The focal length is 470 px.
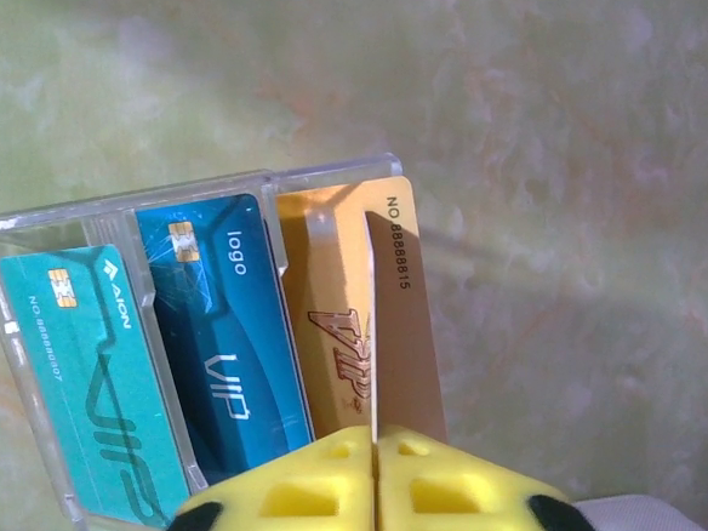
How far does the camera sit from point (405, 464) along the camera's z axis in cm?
7.3

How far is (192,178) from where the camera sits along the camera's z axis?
0.17 meters

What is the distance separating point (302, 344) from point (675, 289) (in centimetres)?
22.8

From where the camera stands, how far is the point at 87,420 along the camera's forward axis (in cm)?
13.9

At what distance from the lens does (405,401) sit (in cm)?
13.3

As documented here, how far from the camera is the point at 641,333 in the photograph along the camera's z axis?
25.2 centimetres

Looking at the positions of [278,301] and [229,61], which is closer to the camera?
[278,301]

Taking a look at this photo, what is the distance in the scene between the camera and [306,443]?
13.1cm

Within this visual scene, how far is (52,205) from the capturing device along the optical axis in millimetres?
149

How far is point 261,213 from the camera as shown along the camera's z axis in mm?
118

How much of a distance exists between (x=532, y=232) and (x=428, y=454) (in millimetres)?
165

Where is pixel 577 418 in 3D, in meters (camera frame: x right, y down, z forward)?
(0.118, 0.081, 0.244)

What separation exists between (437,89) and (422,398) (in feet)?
0.41

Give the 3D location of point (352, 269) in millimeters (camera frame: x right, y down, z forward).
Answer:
(0, 1, 129)

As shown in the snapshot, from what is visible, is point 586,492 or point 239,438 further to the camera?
point 586,492

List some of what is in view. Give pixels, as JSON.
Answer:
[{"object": "clear plastic tray", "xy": [47, 233]}]

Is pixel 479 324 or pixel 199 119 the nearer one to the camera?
pixel 199 119

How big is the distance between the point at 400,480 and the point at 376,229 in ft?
0.23
